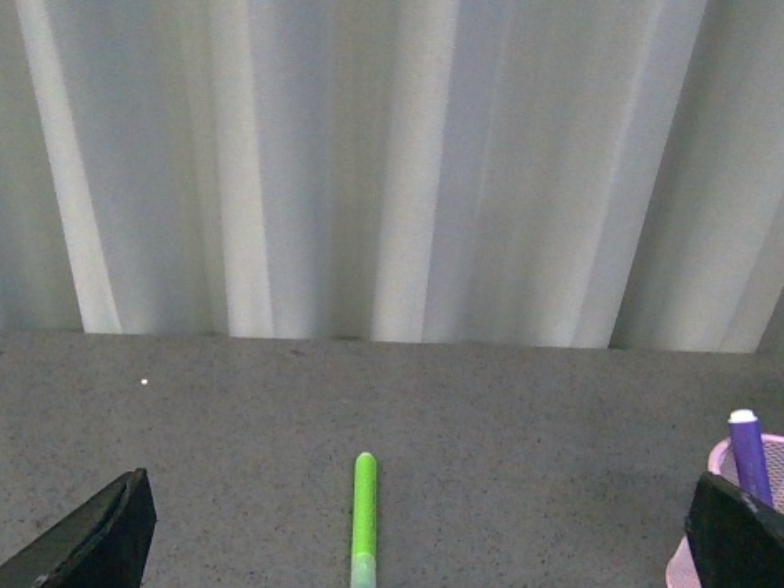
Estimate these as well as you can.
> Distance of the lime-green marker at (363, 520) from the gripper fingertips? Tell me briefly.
Around 35.4 cm to the lime-green marker at (363, 520).
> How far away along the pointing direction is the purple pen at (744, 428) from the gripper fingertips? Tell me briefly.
About 23.2 cm, forward only.
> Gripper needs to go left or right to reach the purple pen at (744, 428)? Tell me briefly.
Right, as far as I can tell.
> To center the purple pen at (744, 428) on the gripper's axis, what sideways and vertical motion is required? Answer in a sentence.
Shift 21.7 cm right and 15.6 cm down.
